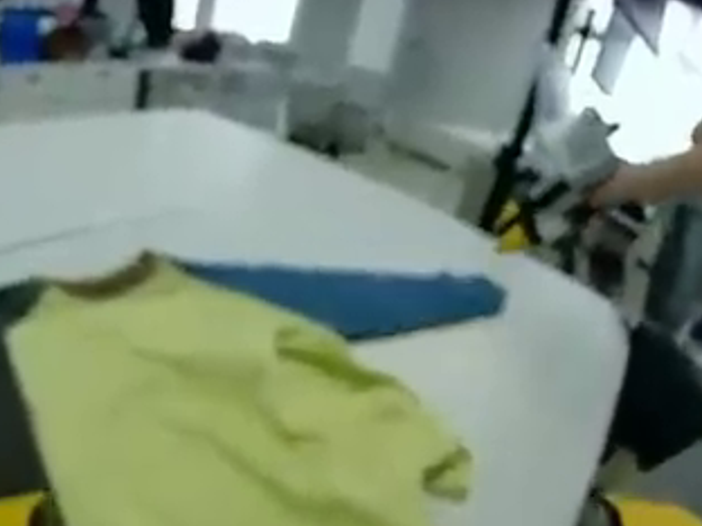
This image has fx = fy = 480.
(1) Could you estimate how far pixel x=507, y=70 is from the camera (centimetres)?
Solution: It's about 455 centimetres away.
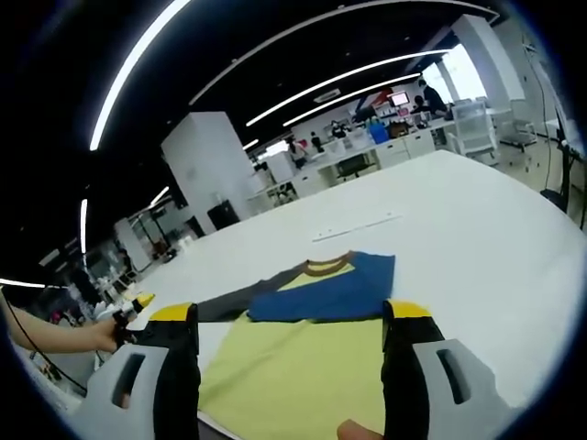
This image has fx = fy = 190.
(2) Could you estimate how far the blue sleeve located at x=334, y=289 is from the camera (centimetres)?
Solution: It's about 36 centimetres away.
